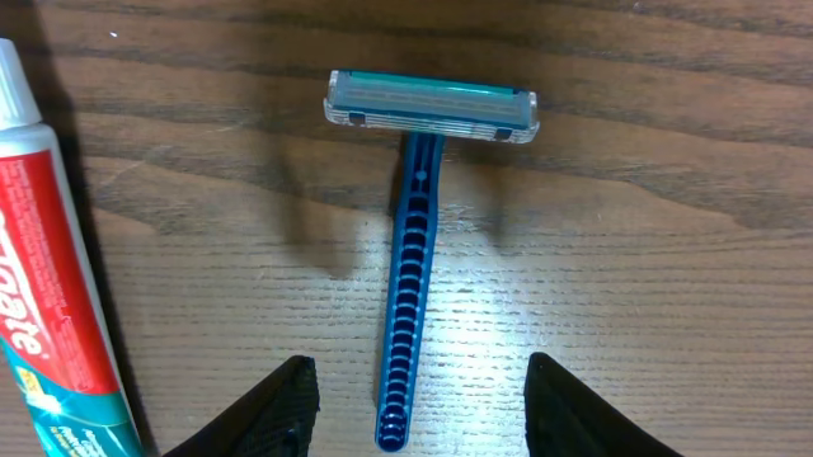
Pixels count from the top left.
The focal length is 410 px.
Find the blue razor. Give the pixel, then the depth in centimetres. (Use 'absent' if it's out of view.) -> [409, 292], 11 cm
